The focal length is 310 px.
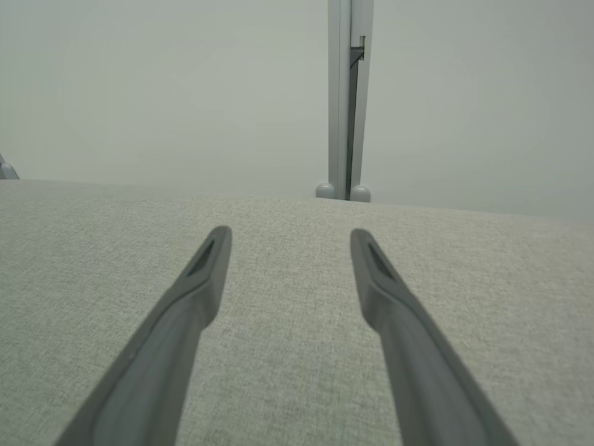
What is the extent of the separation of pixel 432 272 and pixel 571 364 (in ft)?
0.28

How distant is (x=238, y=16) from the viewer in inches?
19.59

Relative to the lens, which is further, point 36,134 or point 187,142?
point 36,134

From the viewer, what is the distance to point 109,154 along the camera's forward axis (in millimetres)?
737

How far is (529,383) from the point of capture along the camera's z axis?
5.58 inches

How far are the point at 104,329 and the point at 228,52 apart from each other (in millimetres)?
511

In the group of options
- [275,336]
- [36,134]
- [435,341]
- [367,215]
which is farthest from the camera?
[36,134]

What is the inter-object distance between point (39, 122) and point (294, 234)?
858mm

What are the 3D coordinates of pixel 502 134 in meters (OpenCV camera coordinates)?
(0.332, -0.143, 0.483)

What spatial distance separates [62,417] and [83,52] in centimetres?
73.3

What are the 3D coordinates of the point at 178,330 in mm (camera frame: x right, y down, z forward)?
(-26, 24, 67)

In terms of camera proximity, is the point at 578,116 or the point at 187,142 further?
the point at 187,142

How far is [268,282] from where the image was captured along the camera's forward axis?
0.684 ft

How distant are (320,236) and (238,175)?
44.8 centimetres

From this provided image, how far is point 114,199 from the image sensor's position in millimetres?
357

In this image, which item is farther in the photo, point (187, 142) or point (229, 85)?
point (187, 142)

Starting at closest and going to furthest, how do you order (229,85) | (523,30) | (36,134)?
(523,30)
(229,85)
(36,134)

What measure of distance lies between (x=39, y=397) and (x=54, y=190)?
35.3 centimetres

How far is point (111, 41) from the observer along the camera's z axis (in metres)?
0.58

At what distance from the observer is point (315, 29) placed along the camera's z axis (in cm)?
47.9

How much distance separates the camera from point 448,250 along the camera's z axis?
0.23 metres

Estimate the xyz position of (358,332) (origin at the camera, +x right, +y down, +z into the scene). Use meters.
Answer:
(0.035, 0.061, 0.170)

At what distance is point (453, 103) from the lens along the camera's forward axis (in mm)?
479
